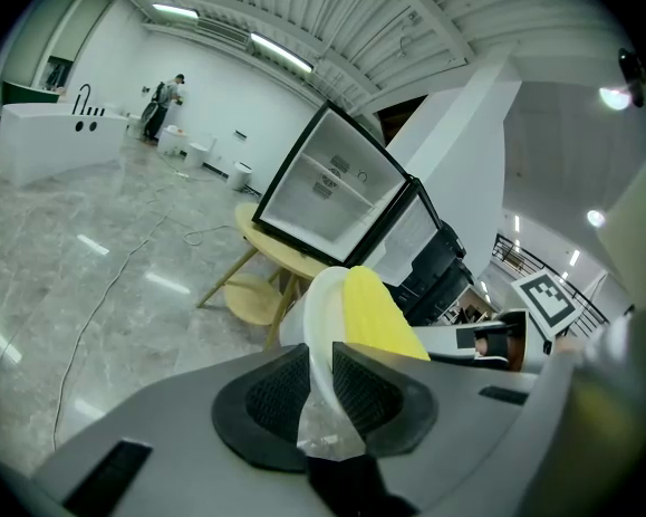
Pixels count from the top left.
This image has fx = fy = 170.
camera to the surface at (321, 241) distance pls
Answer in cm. 76
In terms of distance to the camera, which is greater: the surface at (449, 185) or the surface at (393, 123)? surface at (393, 123)
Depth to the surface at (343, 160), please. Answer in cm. 70
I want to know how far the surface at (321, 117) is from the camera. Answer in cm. 44
